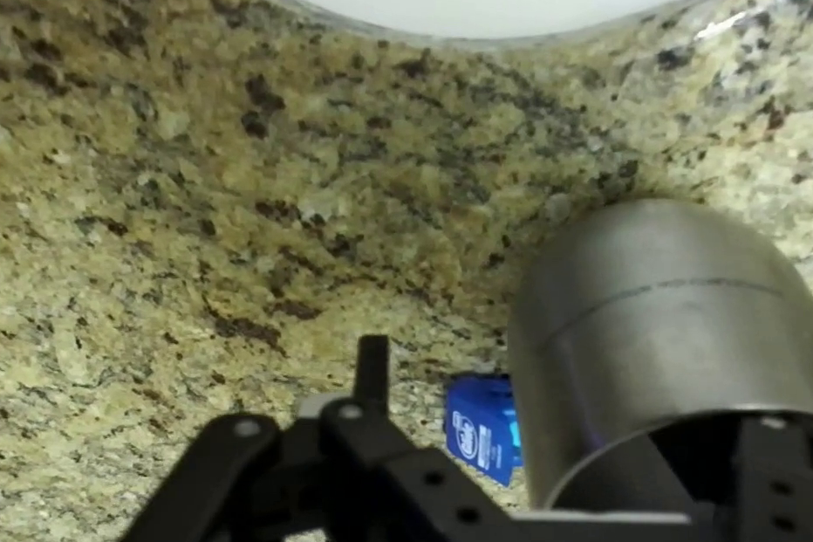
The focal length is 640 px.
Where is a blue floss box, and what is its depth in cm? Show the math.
Position in the image: (476, 430)
Endpoints: (477, 374), (486, 475)
Size in the image = √((486 - 477)² + (475 - 374)²) = 101 px
True size ≈ 4.2 cm
Distance from the camera = focal length × true size / size in the image = 640 × 4.2 / 101 = 26.6 cm
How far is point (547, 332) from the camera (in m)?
0.18
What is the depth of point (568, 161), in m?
0.21
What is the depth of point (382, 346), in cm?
15.4
